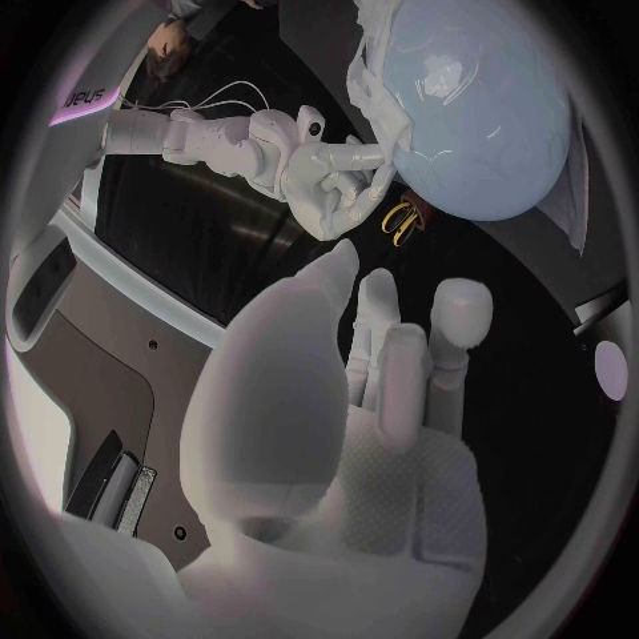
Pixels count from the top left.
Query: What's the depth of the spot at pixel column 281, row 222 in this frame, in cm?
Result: About 115.6 centimetres from the camera.
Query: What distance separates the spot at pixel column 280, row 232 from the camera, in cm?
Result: The depth is 119.3 centimetres.
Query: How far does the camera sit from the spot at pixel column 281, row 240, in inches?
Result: I'd estimate 48.5 inches.
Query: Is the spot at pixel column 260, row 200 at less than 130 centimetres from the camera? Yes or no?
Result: yes
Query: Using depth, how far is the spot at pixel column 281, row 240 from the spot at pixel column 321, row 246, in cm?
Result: Looks like 32.7 centimetres.
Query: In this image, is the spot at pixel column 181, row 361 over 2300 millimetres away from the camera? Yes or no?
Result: no
